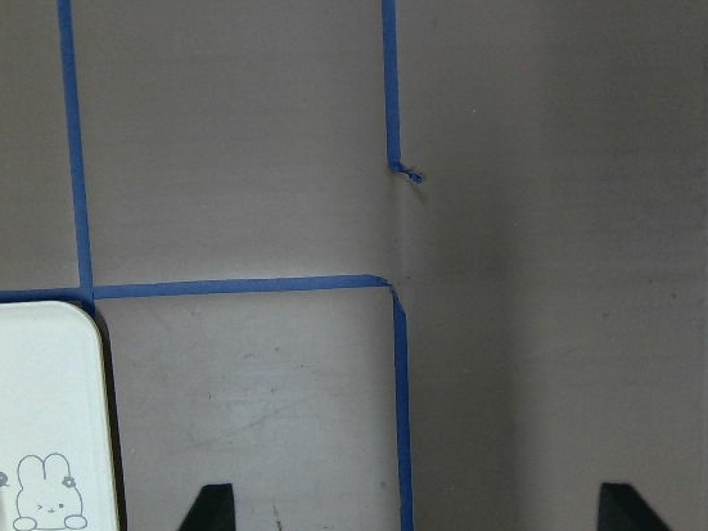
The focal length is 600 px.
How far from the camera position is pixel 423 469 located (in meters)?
0.466

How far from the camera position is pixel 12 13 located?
0.455 meters

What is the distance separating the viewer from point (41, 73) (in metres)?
0.457

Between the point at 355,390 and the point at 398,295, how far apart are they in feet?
0.269

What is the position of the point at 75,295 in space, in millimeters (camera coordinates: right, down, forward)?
(-214, 23, 467)

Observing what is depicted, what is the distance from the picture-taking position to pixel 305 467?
469 millimetres

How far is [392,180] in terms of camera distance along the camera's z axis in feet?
1.484

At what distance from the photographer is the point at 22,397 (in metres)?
0.471

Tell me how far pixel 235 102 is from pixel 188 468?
0.287 m

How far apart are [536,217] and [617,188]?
0.065 meters

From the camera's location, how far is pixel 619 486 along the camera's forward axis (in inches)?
5.43

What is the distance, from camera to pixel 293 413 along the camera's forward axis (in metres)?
0.466

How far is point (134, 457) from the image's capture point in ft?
1.552

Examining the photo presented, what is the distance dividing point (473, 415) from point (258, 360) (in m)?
0.173

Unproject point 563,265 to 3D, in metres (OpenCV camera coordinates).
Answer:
(0.161, 0.000, 0.452)

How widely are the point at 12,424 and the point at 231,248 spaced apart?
223 mm

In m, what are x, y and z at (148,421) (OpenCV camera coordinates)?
(-0.161, 0.122, 0.471)

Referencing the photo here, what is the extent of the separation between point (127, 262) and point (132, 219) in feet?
0.111
